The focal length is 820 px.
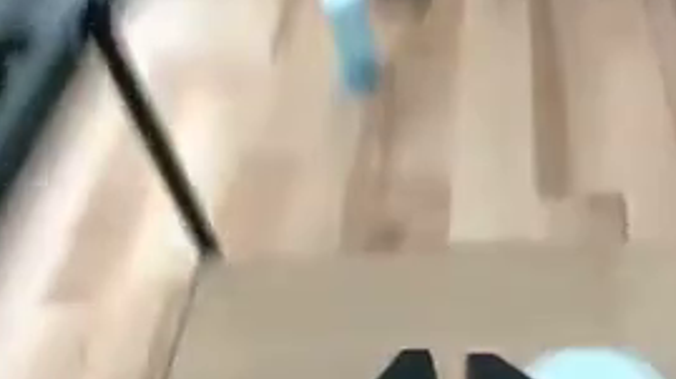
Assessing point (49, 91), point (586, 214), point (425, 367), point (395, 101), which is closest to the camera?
point (425, 367)

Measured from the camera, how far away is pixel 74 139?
53.9 centimetres

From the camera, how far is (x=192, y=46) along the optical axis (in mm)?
587

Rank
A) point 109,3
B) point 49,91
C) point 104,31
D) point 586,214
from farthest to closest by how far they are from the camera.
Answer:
point 109,3 → point 49,91 → point 586,214 → point 104,31

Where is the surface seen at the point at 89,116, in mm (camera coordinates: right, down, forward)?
(-165, -48, 554)

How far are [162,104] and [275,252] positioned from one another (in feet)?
0.545

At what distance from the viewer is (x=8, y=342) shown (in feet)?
1.396

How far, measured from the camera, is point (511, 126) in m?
0.459

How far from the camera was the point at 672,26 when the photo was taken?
1.611ft

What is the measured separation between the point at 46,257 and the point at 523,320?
0.282 metres

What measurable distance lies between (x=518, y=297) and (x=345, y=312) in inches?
2.82

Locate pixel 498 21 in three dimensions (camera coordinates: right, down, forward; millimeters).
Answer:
(105, -109, 532)

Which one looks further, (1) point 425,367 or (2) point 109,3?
(2) point 109,3

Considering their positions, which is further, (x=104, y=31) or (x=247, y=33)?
(x=247, y=33)

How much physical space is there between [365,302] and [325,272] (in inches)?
1.05

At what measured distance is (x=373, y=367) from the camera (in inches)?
12.41

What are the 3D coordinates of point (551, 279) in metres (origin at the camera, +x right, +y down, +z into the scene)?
(0.087, 0.037, 0.326)

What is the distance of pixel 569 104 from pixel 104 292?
0.911ft

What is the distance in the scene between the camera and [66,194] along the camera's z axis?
50.1 centimetres

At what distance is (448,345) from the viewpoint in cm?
31.5

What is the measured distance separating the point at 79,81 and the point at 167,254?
0.653 feet

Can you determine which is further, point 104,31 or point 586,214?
point 586,214

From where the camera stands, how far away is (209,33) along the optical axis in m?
0.592
